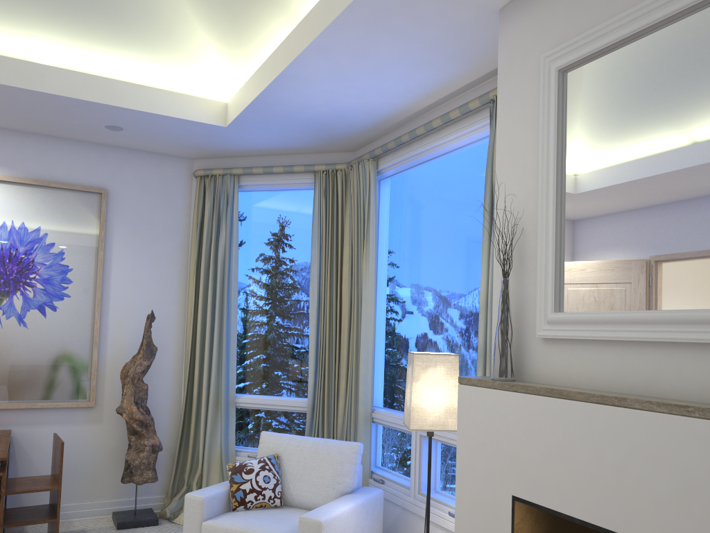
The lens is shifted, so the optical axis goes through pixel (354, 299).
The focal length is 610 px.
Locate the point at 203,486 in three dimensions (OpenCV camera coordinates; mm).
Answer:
(-1022, 1263, 4142)

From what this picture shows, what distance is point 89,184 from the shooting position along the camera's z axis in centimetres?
413

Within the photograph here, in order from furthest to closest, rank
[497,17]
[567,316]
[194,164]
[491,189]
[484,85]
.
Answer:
[194,164] → [484,85] → [491,189] → [497,17] → [567,316]

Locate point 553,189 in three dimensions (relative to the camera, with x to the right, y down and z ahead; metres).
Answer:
(0.63, -0.35, 1.95)

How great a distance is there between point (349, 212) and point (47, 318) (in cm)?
208

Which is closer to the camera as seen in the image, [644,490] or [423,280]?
[644,490]

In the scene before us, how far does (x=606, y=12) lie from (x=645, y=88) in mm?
319

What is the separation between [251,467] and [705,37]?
2.69 meters

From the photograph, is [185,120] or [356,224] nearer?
[185,120]

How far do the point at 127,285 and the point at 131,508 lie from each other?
1.52 m

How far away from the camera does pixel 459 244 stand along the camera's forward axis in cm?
319

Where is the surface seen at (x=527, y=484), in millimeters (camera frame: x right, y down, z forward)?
(533, 568, 1891)

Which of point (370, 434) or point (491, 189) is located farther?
point (370, 434)

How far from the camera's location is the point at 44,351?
3961 millimetres

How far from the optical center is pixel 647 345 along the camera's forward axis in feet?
5.47

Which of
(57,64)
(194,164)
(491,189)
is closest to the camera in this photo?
(491,189)

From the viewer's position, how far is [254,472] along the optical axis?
10.5 feet

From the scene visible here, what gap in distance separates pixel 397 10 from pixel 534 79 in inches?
23.9

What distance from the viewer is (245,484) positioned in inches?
125

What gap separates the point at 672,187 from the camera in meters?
1.61

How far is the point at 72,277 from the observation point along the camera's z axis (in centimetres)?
405

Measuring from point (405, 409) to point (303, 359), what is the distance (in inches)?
64.6

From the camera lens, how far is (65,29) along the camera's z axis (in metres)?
3.26
